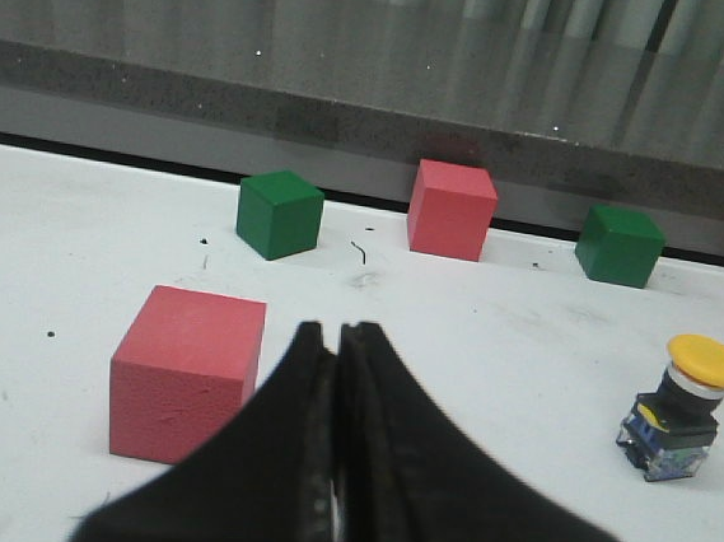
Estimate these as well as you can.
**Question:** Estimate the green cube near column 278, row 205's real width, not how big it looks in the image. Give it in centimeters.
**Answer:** 6.3 centimeters

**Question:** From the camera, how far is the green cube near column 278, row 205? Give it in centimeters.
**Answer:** 45.3 centimeters

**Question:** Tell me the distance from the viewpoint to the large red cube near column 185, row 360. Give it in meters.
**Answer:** 0.276 meters

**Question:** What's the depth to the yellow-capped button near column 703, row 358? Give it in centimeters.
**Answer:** 32.0 centimeters

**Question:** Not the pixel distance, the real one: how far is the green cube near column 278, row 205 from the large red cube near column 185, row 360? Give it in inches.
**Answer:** 7.6 inches

